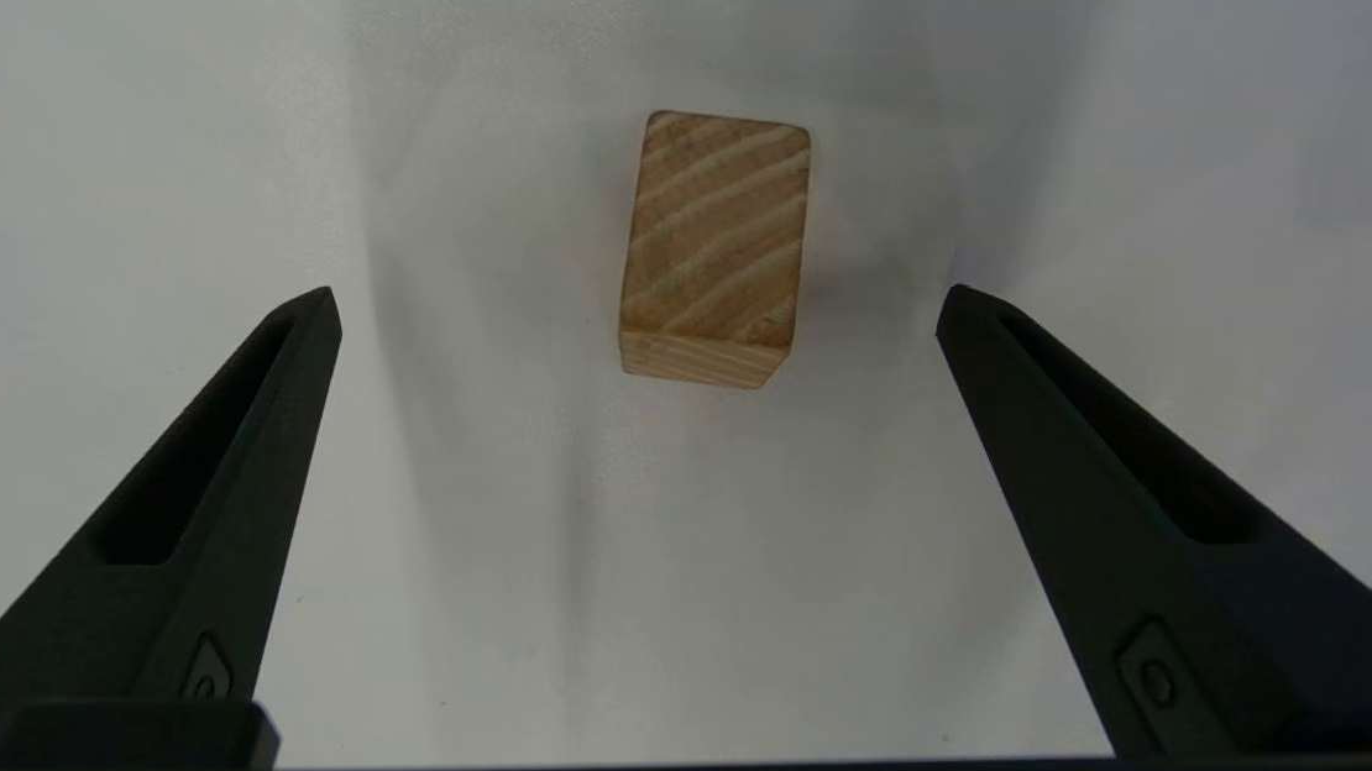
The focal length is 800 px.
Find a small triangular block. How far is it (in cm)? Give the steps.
Pixel: (717, 250)
Opposite edges: (628, 240), (801, 260)
Size in the image = √((801 - 628)² + (260 - 240)²) = 174 px
Real size ≈ 2.5 cm
Depth = focal length × real size / size in the image = 800 × 2.5 / 174 = 11.5 cm
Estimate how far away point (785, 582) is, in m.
0.170
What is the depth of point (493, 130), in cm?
12.8
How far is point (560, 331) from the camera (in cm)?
14.6
